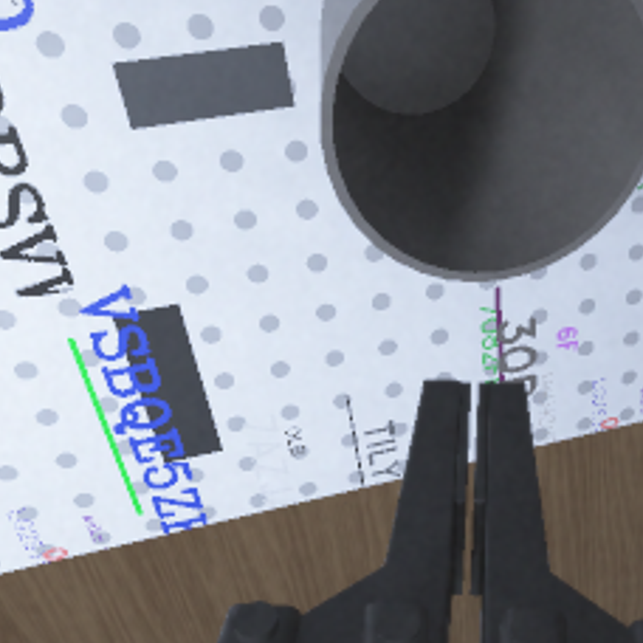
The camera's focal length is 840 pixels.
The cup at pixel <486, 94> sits 29.8cm from the camera.
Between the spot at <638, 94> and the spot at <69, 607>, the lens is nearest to the spot at <638, 94>.
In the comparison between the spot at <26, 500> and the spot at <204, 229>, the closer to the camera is the spot at <204, 229>.
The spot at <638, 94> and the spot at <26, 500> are 29.8cm apart.
